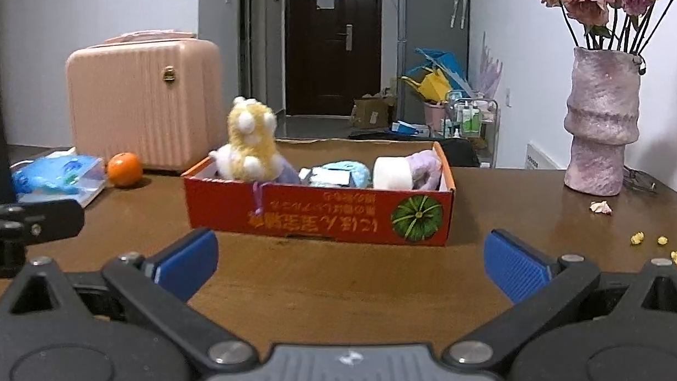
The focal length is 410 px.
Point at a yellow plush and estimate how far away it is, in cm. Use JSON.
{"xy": [252, 139], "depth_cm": 46.4}
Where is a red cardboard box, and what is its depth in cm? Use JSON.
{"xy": [318, 217], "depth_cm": 46.9}
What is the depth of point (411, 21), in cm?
309.1
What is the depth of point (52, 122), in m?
3.079
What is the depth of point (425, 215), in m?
0.455
